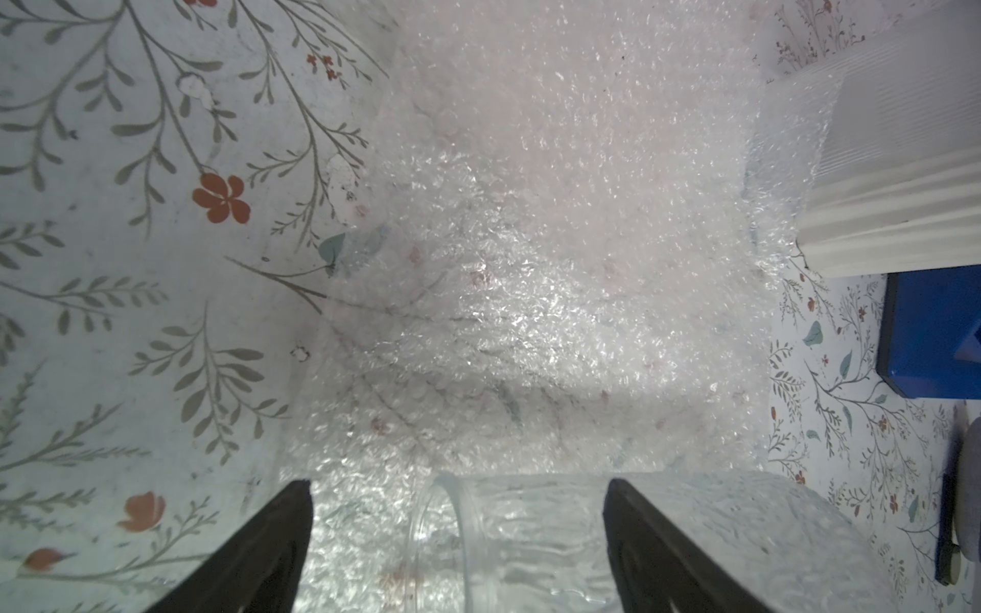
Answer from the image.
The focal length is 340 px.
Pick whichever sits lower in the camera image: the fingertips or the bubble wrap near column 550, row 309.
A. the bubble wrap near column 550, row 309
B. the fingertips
B.

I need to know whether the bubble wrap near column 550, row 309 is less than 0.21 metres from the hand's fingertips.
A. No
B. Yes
B.

